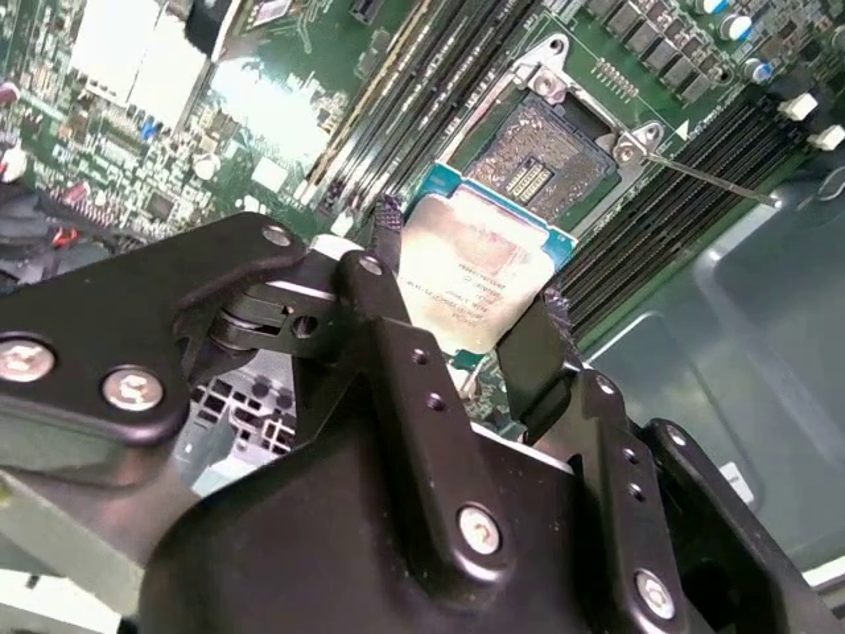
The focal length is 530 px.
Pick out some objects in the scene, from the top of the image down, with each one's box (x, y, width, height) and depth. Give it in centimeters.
1. black memory slot: [382, 0, 158, 194], 22.6 cm
2. blue silver capacitor: [720, 13, 33, 29], 19.0 cm
3. blue silver capacitor: [743, 58, 31, 27], 20.0 cm
4. black memory slot: [558, 88, 247, 249], 24.2 cm
5. white plastic connector: [779, 92, 40, 30], 19.5 cm
6. metal CPU socket: [466, 98, 149, 124], 22.5 cm
7. white plastic connector: [809, 124, 36, 28], 20.1 cm
8. white plastic connector: [330, 211, 25, 27], 23.1 cm

